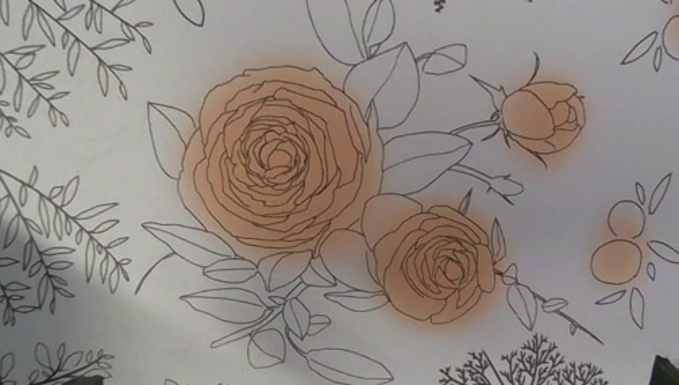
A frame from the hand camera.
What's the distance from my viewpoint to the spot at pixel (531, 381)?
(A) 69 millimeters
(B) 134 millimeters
B
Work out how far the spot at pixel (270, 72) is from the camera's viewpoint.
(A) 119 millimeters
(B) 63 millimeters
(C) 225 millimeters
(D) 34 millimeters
A
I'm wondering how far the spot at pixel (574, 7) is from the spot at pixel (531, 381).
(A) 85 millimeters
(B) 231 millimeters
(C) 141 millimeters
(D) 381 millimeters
A
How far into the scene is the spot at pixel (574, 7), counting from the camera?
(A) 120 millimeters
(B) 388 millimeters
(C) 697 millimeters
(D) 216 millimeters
A
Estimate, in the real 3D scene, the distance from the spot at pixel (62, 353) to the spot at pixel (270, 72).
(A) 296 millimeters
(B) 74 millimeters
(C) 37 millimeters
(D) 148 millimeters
B
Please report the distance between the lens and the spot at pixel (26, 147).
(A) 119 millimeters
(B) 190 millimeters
A
